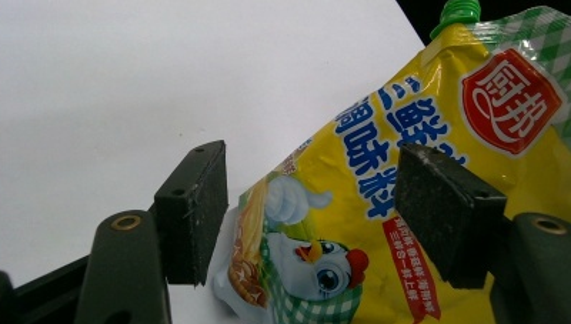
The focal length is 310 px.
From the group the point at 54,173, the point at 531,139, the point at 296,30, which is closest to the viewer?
the point at 531,139

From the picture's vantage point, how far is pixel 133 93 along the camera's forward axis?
21.6 centimetres

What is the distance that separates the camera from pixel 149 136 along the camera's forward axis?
21.1cm

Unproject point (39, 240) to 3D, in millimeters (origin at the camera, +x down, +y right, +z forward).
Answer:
(40, -126, 155)

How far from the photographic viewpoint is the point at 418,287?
114mm

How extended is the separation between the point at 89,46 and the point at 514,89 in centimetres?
24.7

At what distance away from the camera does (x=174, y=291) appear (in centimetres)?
18.4

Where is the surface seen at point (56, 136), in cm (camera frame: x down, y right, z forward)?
(-1.5, -13.4, 17.8)

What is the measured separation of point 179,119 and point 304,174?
11.8 cm

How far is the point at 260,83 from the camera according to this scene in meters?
0.294

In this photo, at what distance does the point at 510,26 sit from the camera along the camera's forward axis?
0.128m

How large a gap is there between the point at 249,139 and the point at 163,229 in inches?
7.62

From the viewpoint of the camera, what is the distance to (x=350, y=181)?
15.0 centimetres

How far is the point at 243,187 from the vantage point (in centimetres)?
23.9

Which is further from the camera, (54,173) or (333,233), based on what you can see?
(54,173)

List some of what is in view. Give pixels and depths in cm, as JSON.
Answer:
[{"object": "pouch", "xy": [371, 239], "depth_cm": 13.8}]

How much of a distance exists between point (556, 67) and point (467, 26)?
0.046 m
